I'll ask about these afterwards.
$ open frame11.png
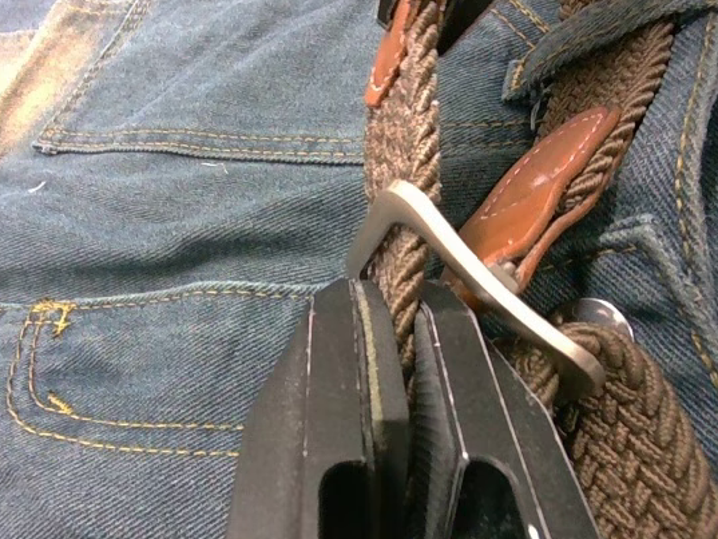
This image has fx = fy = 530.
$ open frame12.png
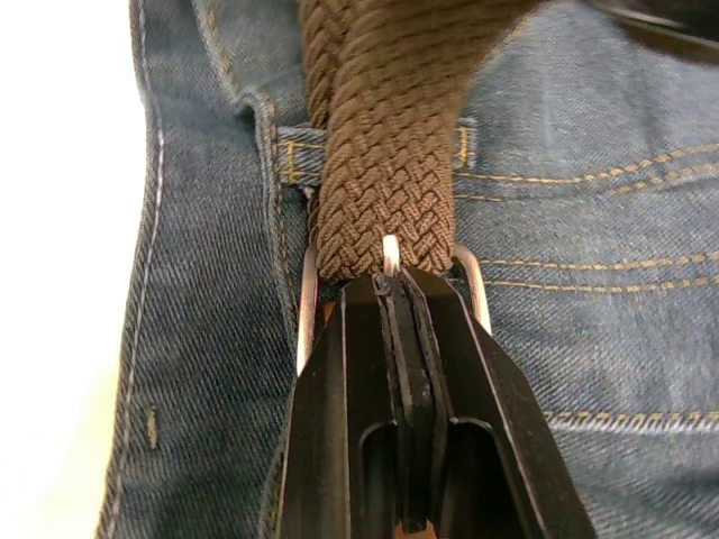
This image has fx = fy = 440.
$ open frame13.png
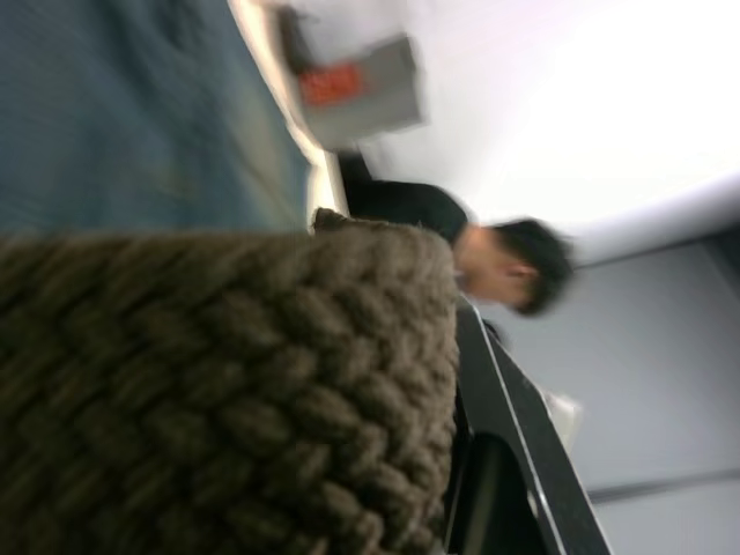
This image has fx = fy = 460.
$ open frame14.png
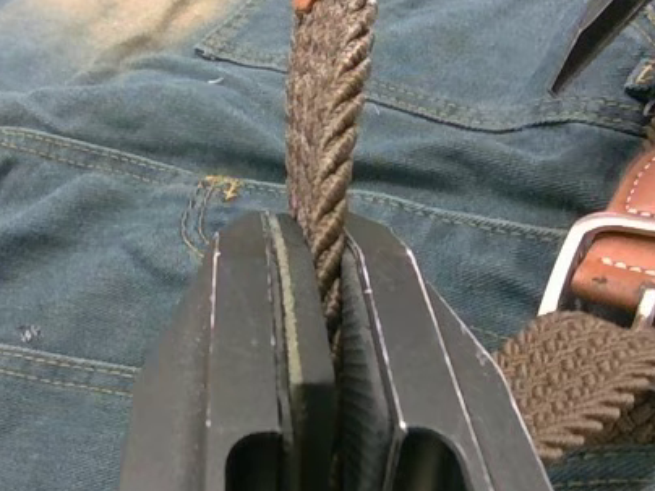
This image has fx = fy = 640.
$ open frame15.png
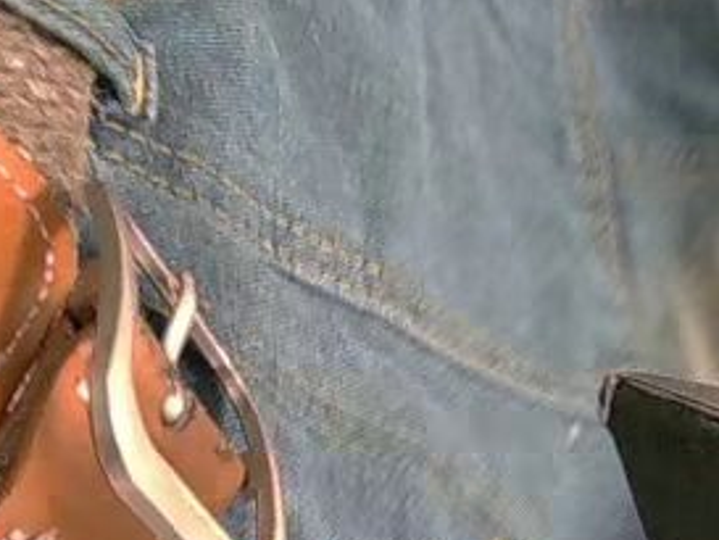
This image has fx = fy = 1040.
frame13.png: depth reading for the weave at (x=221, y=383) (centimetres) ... 4.9
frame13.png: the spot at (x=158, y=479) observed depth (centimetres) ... 4.8
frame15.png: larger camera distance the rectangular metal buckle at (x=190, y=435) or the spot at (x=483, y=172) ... spot at (x=483, y=172)
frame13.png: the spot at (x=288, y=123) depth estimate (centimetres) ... 54.4
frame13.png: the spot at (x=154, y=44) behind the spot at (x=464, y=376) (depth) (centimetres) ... 19.7
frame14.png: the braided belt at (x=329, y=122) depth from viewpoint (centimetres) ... 7.9
